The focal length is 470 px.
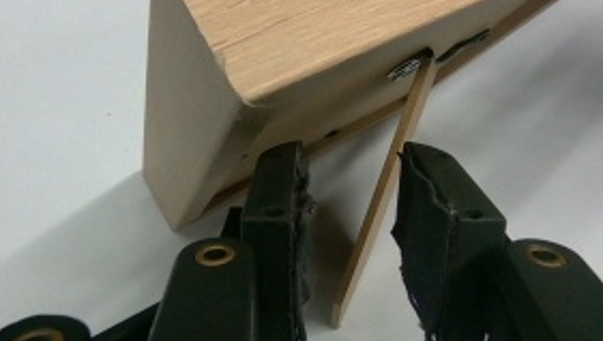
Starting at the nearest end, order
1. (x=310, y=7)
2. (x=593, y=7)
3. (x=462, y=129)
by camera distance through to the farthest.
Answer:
(x=310, y=7) → (x=462, y=129) → (x=593, y=7)

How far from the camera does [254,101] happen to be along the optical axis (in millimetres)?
51

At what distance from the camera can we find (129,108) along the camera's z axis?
196 mm

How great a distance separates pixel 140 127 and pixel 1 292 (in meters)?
0.08

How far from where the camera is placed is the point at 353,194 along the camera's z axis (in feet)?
0.60

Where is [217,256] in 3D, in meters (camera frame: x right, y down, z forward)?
(-0.013, 0.013, 0.072)

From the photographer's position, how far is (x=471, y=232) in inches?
2.82

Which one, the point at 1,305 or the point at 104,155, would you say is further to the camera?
the point at 104,155

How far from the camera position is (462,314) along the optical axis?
0.07m

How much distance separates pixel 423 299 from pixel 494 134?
0.15 m

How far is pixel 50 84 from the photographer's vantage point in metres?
0.20

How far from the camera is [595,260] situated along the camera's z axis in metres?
0.18

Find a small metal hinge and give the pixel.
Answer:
(406,71)

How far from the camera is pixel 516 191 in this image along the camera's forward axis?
194 mm

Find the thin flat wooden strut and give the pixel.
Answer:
[385, 200]

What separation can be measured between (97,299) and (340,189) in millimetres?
94

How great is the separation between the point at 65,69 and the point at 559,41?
0.25m

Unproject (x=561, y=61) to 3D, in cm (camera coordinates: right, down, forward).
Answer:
(14.0, -5.9, 24.6)

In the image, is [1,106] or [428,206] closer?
[428,206]
